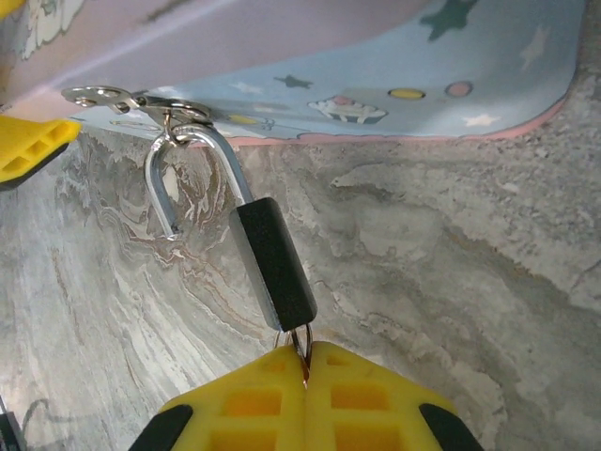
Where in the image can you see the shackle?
[169,178]

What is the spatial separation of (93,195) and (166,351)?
0.150 meters

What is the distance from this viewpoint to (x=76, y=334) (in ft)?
0.932

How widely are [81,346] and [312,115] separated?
0.907 ft

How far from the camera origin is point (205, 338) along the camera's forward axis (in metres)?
0.163

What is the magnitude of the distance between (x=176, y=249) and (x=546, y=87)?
163 millimetres

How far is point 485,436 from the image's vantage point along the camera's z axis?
0.084 metres

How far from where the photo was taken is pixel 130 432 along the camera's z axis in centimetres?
20.9

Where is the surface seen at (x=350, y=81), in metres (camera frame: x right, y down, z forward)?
(0.009, -0.026, 0.065)

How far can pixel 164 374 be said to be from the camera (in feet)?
0.610

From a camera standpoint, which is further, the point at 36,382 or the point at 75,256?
the point at 36,382

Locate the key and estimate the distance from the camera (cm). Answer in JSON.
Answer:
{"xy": [300, 340], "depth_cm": 8.9}

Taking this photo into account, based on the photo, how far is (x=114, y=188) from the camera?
0.245 meters

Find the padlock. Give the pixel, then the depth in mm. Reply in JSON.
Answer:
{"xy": [274, 263], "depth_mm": 79}

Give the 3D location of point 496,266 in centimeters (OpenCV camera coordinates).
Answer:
(4.5, 0.9, 8.4)

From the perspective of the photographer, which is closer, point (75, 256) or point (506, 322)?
point (506, 322)

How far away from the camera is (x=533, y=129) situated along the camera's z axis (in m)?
0.081

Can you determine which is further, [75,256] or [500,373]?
[75,256]

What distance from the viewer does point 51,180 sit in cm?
35.8

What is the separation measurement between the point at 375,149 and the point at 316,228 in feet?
0.105
